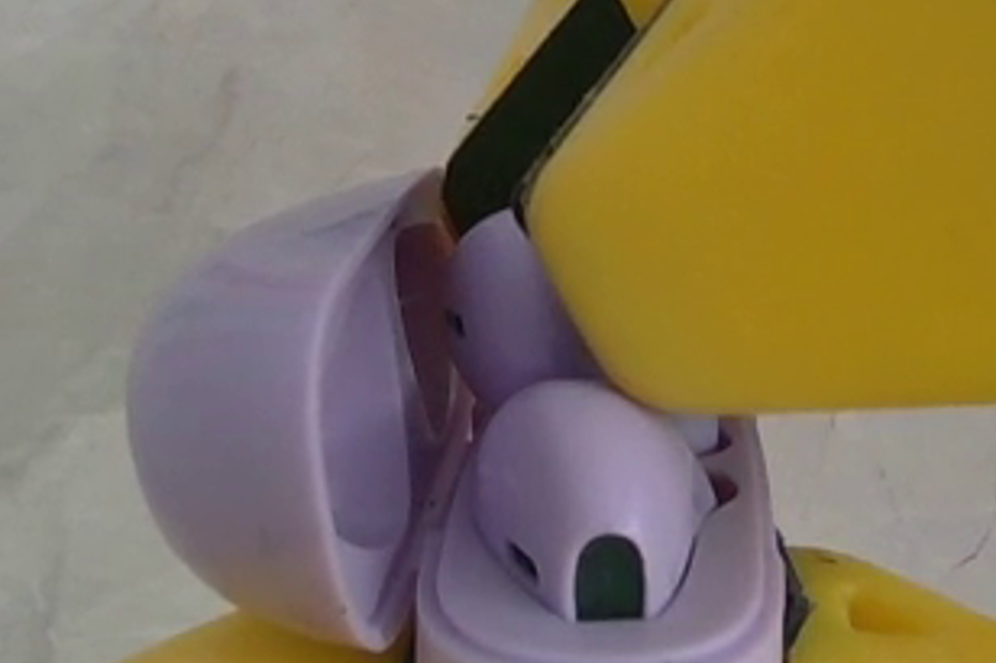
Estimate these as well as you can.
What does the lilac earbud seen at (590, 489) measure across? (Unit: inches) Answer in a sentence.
The lilac earbud seen at (590, 489) is roughly 0.5 inches across.
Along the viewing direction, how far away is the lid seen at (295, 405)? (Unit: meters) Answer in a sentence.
The range from the camera to the lid seen at (295, 405) is 0.061 meters.
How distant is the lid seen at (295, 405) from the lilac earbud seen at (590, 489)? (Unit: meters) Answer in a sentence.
The straight-line distance between the lilac earbud seen at (590, 489) and the lid seen at (295, 405) is 0.015 meters.
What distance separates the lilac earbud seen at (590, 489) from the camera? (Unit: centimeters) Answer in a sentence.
The z-distance from the camera to the lilac earbud seen at (590, 489) is 6.4 centimeters.
